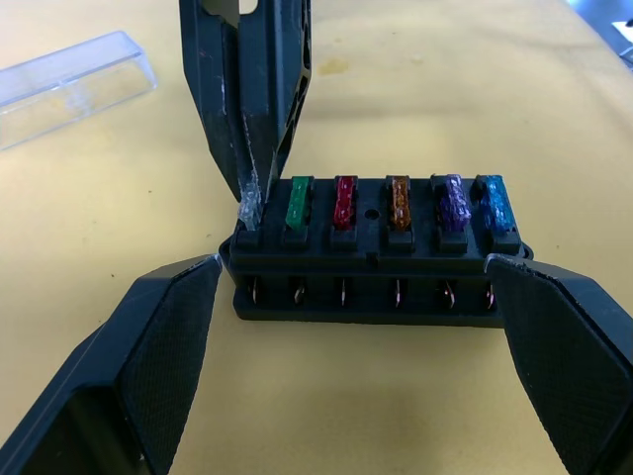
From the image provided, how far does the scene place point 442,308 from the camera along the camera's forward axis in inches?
4.98

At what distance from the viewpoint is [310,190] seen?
0.130 m

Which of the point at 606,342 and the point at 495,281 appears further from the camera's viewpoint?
the point at 495,281

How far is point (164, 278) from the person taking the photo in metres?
0.076

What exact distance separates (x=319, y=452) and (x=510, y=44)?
251 millimetres

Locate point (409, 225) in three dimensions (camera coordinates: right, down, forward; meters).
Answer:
(0.030, -0.003, 0.121)

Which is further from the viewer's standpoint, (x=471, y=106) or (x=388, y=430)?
(x=471, y=106)

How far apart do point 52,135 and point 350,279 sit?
185 millimetres

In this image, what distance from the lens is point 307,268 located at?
12.1 centimetres

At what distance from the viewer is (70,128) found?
0.207 metres

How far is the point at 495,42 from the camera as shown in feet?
0.782

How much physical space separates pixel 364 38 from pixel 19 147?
0.211 meters

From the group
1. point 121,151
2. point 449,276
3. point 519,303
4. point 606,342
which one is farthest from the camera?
point 121,151

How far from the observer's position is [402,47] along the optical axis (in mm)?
240

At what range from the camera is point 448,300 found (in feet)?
0.412

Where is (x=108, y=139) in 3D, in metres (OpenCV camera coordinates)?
(-0.108, -0.051, 0.200)

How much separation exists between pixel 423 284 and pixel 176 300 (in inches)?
3.10

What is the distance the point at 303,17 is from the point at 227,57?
0.076ft

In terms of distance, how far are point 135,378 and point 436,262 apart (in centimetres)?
8.8

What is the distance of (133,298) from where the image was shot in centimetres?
7.0

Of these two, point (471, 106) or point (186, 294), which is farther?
point (471, 106)

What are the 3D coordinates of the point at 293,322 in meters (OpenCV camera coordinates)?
(-0.007, 0.030, 0.135)

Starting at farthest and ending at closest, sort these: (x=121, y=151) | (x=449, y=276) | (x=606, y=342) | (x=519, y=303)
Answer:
(x=121, y=151), (x=449, y=276), (x=519, y=303), (x=606, y=342)
